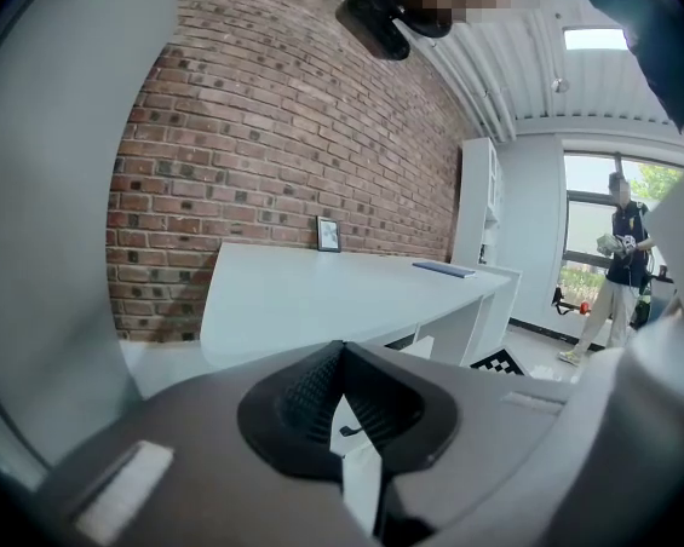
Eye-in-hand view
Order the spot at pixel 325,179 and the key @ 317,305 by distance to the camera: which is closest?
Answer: No key in this image
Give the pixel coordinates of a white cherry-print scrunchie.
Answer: White cherry-print scrunchie not found
Which is closer to the camera if you compare the brick wall @ 266,109 and the spot at pixel 401,189?
Answer: The brick wall @ 266,109
Find a long white desk and give the pixel.
Answer: 312,294
